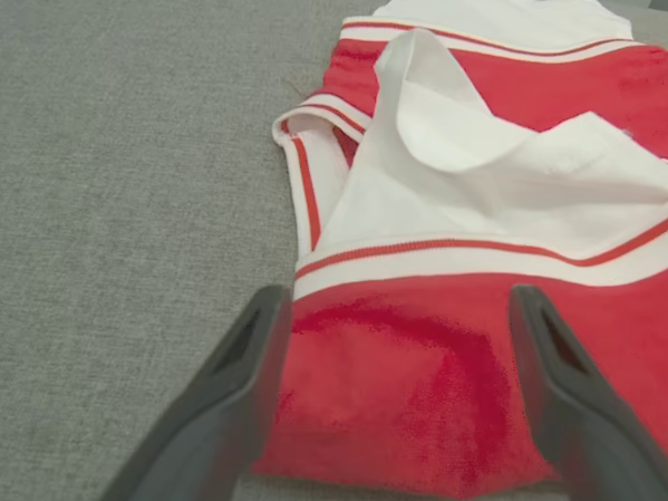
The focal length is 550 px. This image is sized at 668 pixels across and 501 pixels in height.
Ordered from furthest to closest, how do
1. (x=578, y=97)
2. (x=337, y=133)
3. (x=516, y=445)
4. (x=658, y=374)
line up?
(x=578, y=97), (x=337, y=133), (x=658, y=374), (x=516, y=445)

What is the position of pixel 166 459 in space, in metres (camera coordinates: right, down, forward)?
(-0.021, 0.026, 0.069)

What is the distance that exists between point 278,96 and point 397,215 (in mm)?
100

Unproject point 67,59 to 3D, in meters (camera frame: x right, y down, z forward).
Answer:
(-0.122, -0.088, 0.262)

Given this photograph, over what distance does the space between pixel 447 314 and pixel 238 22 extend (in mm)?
210

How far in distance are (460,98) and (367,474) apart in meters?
0.13

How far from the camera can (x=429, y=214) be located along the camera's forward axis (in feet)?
0.56

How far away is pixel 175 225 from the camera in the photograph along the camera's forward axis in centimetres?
19.3

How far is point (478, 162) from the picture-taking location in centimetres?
17.2

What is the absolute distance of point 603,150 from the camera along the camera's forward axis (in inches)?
6.81

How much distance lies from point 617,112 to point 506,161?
10.1 centimetres

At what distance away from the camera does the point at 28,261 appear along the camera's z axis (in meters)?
0.18

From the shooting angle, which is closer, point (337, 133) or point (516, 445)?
point (516, 445)

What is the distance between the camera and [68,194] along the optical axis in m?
0.20

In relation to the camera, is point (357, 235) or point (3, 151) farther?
point (3, 151)

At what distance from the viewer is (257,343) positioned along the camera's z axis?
88 millimetres

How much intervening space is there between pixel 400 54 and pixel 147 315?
0.12 m

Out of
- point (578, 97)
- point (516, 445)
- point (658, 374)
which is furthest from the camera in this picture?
point (578, 97)

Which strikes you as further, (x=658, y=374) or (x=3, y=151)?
(x=3, y=151)

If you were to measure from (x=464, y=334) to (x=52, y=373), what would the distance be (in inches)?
4.59

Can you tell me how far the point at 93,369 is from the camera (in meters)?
0.16

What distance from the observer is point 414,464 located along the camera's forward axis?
131mm

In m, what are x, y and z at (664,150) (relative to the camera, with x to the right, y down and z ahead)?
(0.142, -0.044, 0.223)
